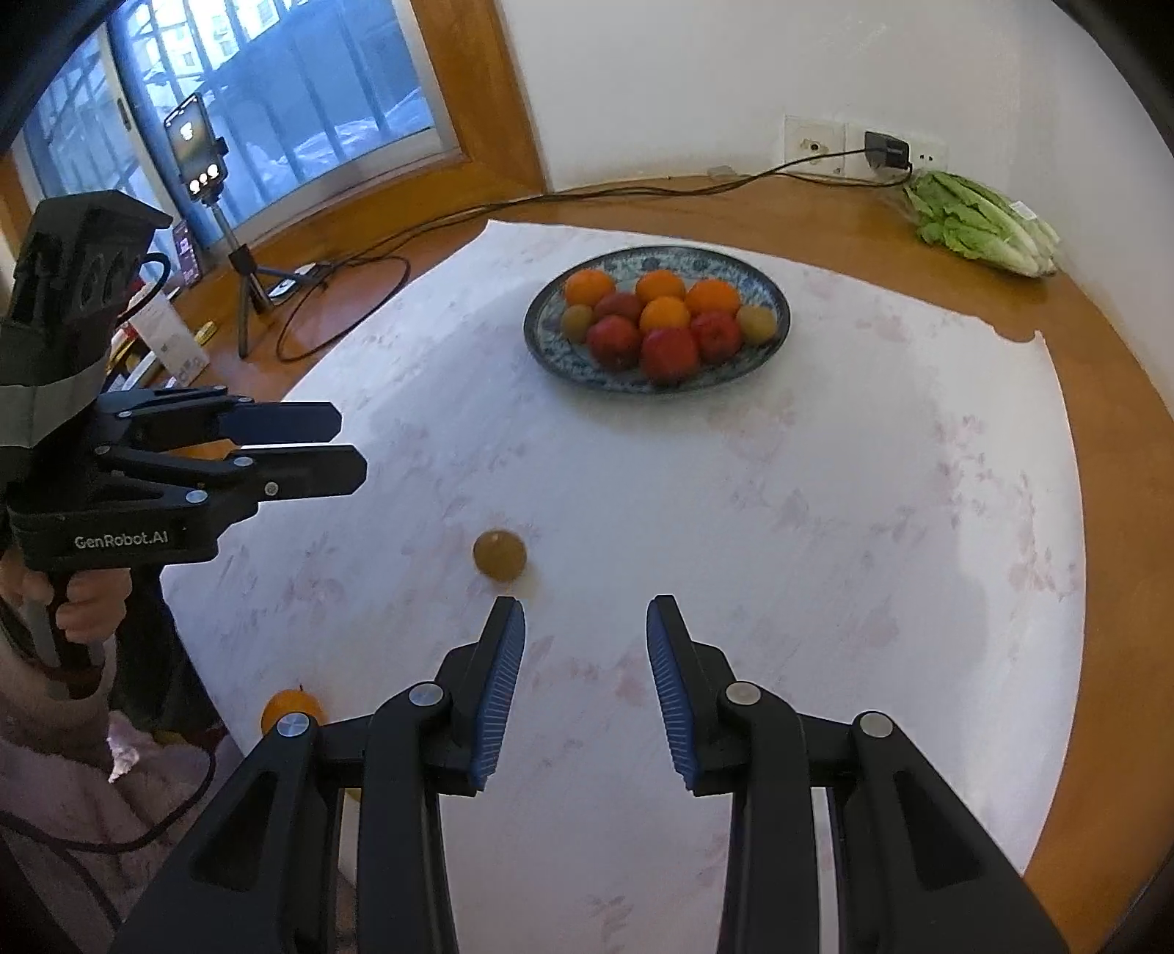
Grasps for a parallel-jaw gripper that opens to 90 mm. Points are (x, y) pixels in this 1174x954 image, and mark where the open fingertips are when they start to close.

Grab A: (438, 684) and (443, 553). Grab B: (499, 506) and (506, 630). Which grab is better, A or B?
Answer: B

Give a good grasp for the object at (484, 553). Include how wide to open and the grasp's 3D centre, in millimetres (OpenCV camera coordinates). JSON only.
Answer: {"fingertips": [[500, 605], [508, 526]], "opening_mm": 41, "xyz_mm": [-39, 32, 205]}

